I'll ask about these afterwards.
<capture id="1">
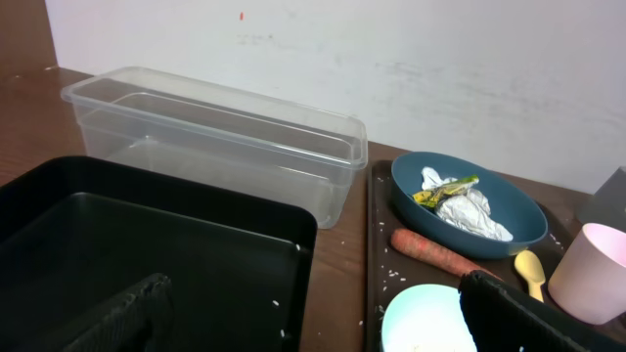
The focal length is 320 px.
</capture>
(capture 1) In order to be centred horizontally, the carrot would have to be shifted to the left.
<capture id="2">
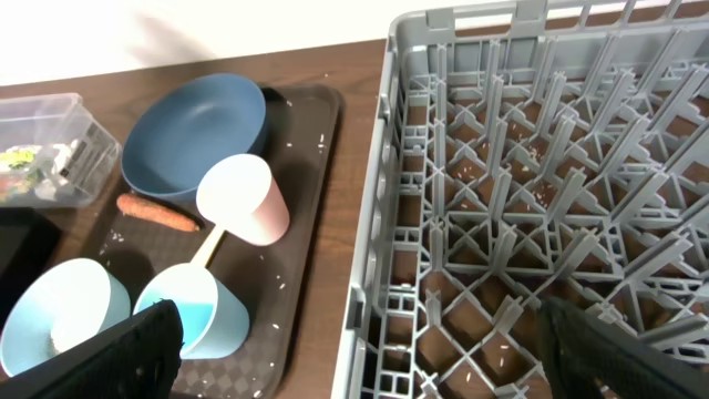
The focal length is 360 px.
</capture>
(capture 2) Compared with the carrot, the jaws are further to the right in the image.
